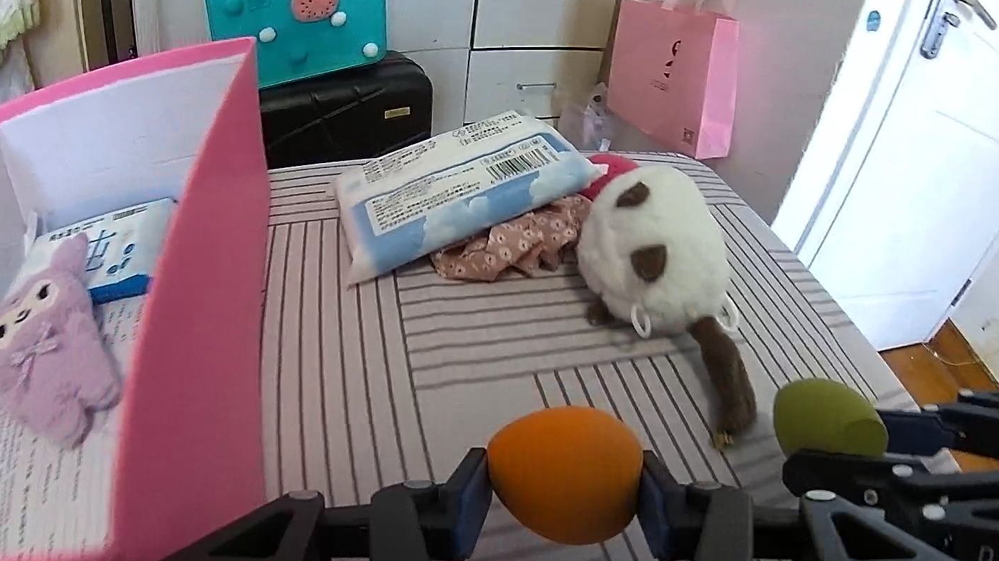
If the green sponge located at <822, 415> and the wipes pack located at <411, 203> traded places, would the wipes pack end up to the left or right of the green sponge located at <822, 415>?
right
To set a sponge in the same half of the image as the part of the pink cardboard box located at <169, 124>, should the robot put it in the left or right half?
left
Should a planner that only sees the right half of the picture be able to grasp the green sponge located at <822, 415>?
yes
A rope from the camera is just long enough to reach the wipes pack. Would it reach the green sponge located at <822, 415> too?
yes
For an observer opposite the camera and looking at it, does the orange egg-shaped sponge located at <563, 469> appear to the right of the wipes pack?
no
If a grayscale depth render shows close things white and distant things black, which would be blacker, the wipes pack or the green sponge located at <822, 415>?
the wipes pack
